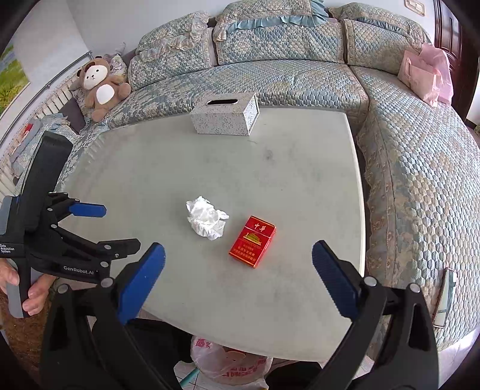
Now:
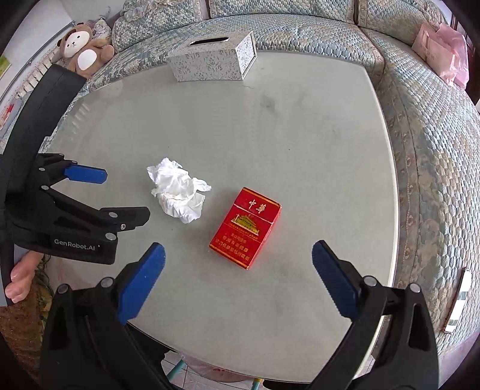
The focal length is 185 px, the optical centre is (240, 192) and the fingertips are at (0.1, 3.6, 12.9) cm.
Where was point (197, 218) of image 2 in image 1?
[220, 236]
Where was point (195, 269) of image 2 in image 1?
[217, 270]
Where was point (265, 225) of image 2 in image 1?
[265, 238]
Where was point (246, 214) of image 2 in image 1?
[253, 232]
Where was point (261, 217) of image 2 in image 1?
[262, 233]
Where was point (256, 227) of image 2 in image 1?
[260, 240]
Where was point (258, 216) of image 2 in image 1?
[261, 233]
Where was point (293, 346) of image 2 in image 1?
[289, 326]
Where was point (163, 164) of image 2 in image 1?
[198, 200]
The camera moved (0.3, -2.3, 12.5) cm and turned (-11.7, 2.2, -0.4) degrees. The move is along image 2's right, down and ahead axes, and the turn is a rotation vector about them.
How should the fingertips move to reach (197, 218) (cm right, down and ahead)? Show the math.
Match in image 1: (220, 236)
Lens distortion: too large to triangulate
Depth ~ 25.7 cm
Right of the camera = (x - centre x) * depth / focal length = (197 - 240) * 25.7 / 185 = -6.0 cm
Down from the camera = (y - centre y) * depth / focal length = (218 - 192) * 25.7 / 185 = 3.6 cm
From the fingertips = (right, down, depth) - fingertips = (-6.0, 3.6, 25.7) - (0.1, 3.6, 12.9) = (-6.1, 0.0, 12.8) cm
Would the fingertips close on that exact spot? no
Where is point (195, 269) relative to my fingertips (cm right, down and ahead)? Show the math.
Match in image 1: (217, 270)
Lens distortion: small
Corrected for the turn = (217, 270) rotated by (11.7, -2.2, 0.4) degrees = (211, 229)
Disparity in y = 229 - 269 = -40 px
Pixels from centre = 229 - 192 = 37 px
Depth = (focal length * move down - pixels from centre * move ahead) / disparity = (185 * (-2.3) - 37 * 12.5) / (-40) = (-425.5 - 462.5) / (-40) = -888 / (-40) = 22.2 cm
Right of the camera ~ -5.9 cm
Down from the camera ~ 10.1 cm
From the fingertips = (right, down, depth) - fingertips = (-5.9, 10.1, 22.2) - (0.1, 3.6, 12.9) = (-6.0, 6.5, 9.3) cm
Would the fingertips close on that exact spot? no
